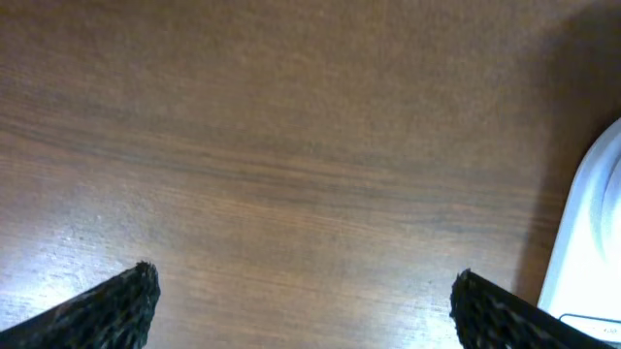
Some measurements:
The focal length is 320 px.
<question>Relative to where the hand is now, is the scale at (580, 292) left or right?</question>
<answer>right</answer>
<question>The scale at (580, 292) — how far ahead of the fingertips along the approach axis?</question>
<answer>8.7 cm</answer>
